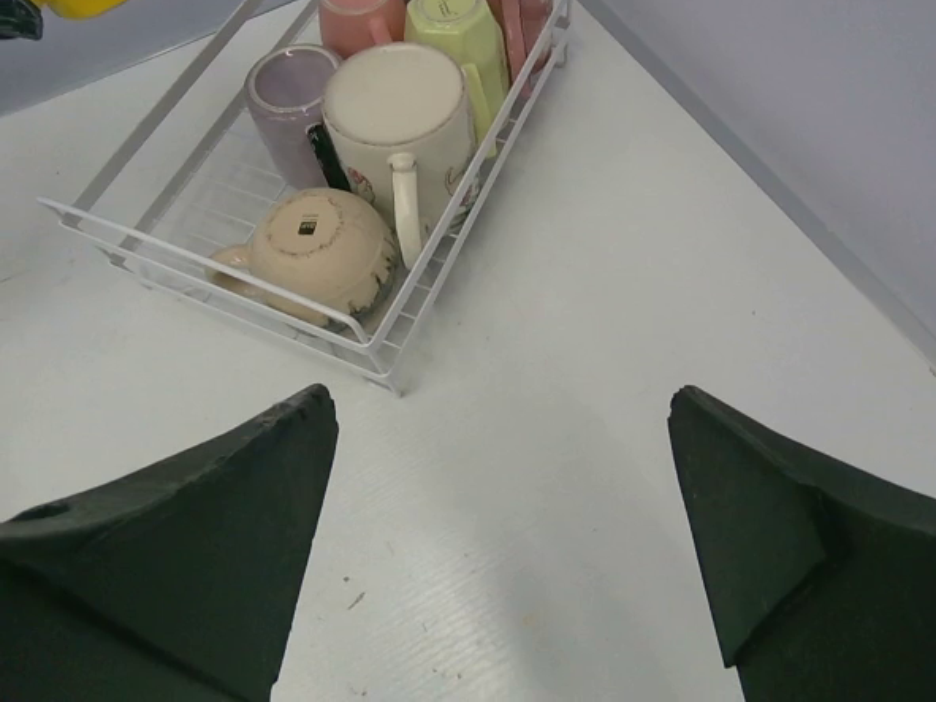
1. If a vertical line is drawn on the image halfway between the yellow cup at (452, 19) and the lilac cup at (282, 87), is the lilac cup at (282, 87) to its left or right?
left
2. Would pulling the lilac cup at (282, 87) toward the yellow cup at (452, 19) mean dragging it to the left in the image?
no
